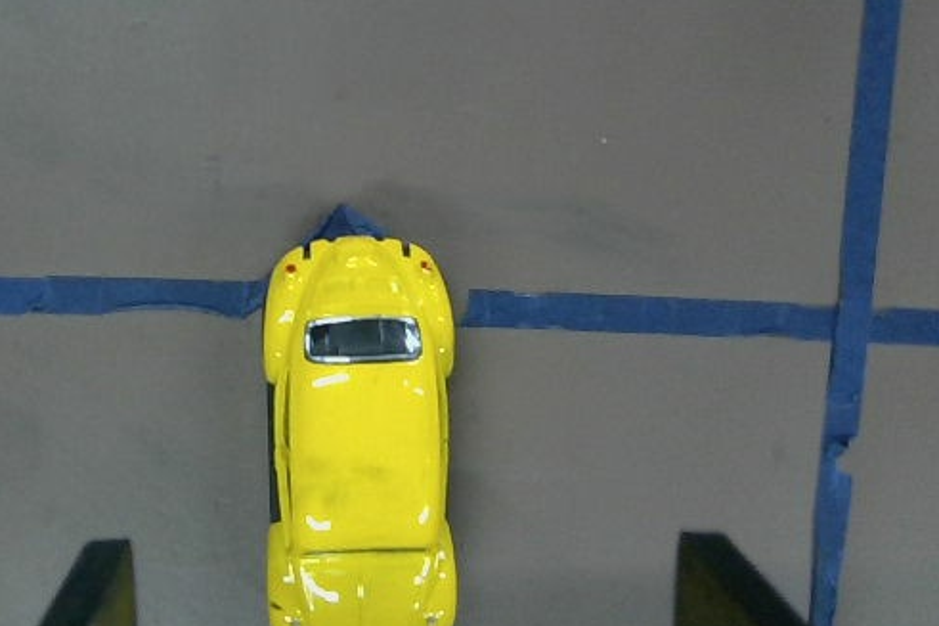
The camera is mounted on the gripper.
the yellow beetle car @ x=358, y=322 forward distance from tips along the gripper's pointing direction: 5 centimetres
jaw alignment to the yellow beetle car: 1 centimetre left, 4 centimetres up
